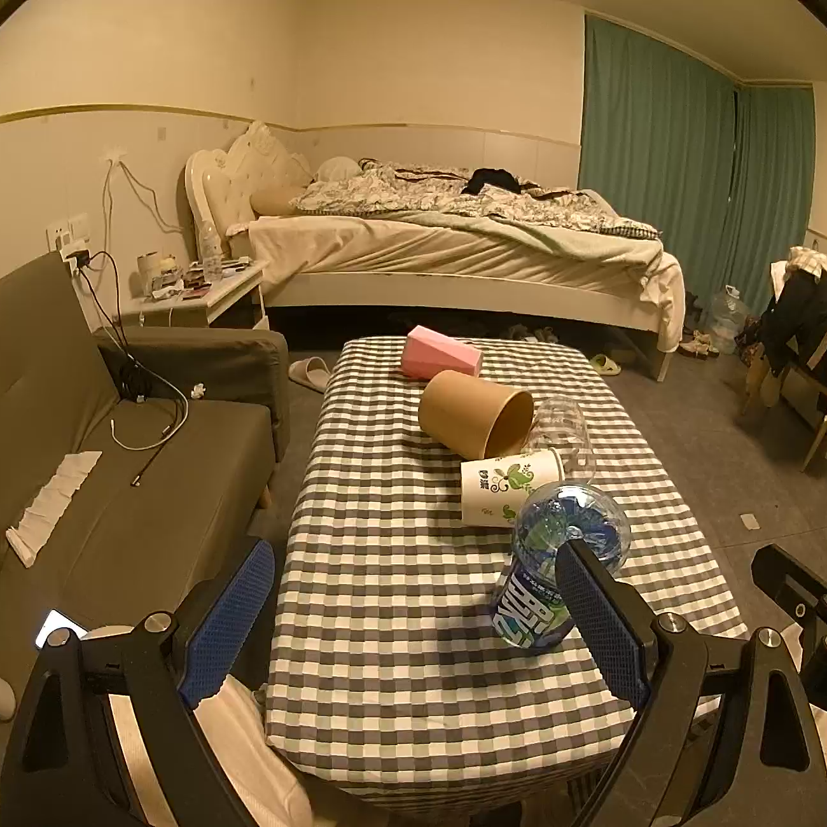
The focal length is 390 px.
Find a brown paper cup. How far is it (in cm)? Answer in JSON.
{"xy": [473, 414], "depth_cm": 34.4}
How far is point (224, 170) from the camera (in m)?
1.25
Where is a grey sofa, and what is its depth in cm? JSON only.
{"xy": [205, 467], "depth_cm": 66.2}
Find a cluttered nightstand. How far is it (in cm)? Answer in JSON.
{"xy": [200, 293], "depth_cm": 97.3}
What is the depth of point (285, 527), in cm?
94.0
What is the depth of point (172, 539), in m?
0.53
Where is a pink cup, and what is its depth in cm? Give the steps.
Location: (441, 360)
Edge pixels: (404, 349), (479, 370)
Size in pixels = √((479 − 404)² + (370 − 349)²) = 78 px
Real size ≈ 9.9 cm
Distance from the camera = focal length × real size / size in pixels = 390 × 9.9 / 78 = 49.5 cm
